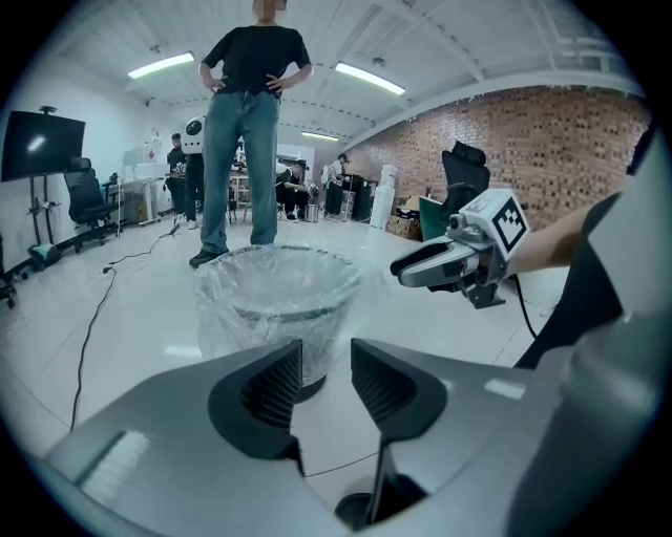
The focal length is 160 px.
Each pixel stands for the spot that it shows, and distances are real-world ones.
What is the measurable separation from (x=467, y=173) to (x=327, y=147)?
4797mm

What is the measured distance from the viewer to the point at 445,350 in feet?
1.408

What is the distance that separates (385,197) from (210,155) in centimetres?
301.6

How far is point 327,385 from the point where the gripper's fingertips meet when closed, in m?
0.304

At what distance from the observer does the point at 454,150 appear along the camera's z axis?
3.205ft

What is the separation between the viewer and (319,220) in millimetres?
3039

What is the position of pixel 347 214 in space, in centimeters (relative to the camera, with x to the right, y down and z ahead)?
(41.5, -143.6, 418.0)

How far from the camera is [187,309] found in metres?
0.442

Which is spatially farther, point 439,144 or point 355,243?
point 439,144

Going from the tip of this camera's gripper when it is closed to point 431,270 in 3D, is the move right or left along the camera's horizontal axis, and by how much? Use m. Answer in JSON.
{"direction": "right", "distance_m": 0.117}

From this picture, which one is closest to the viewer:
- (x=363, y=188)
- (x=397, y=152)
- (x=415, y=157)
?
(x=415, y=157)

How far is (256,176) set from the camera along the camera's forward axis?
28.60 inches

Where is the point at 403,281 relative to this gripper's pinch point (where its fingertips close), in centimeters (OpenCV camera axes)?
(8.8, -3.4, 9.0)

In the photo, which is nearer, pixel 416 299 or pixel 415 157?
pixel 416 299

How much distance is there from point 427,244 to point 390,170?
11.054ft

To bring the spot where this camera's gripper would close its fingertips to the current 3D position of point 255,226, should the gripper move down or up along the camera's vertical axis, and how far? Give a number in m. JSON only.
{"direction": "up", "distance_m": 0.297}

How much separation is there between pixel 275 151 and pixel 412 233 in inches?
91.01

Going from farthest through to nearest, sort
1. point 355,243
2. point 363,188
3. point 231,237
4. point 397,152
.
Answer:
1. point 363,188
2. point 397,152
3. point 355,243
4. point 231,237

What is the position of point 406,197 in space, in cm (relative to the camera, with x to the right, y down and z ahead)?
(129.1, -119.8, 245.4)

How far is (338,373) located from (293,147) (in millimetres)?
5730

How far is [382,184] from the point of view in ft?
9.764

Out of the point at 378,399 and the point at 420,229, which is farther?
the point at 420,229

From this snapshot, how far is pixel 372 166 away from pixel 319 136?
6.850 feet

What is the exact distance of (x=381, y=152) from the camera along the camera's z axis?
131.65 inches

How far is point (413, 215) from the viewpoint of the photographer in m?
2.282

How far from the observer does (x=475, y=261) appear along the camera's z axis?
0.551 feet

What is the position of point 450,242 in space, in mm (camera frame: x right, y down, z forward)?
(177, -36, 203)
